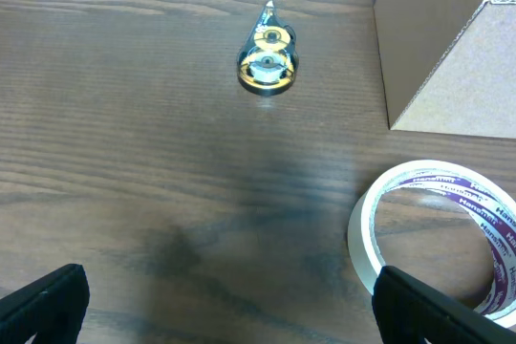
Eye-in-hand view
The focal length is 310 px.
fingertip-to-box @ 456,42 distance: 6.2 inches
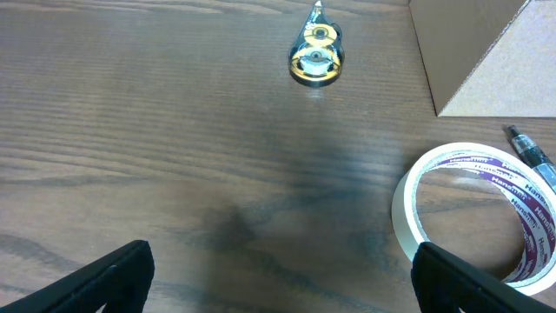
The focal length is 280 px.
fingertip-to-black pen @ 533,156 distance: 8.0 inches
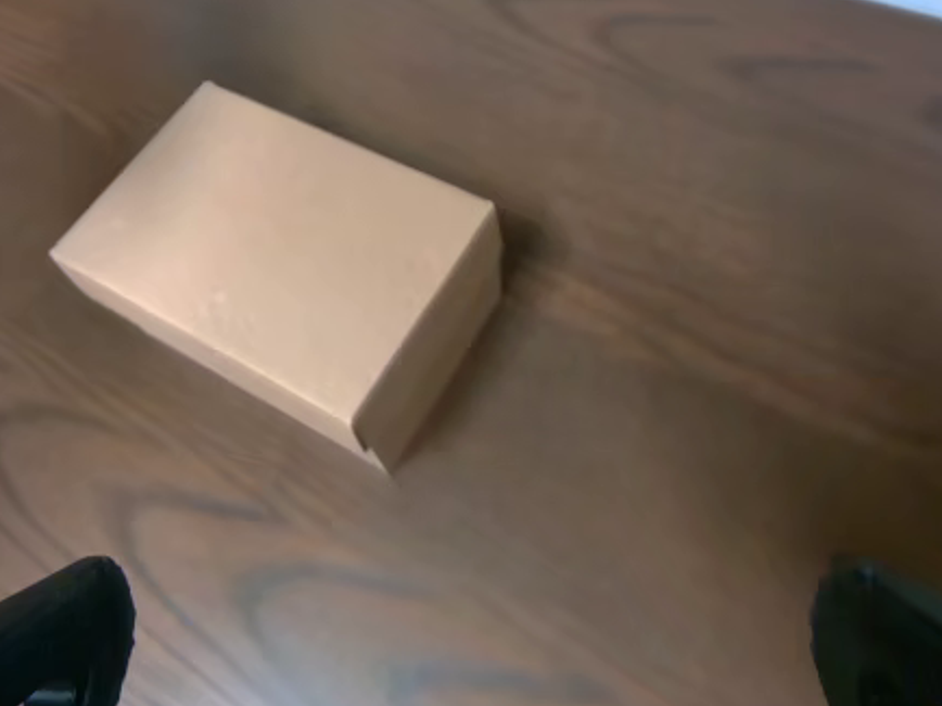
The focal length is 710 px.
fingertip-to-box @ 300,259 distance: 11.0 inches
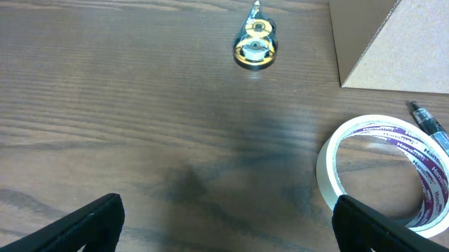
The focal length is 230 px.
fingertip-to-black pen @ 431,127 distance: 8.0 inches
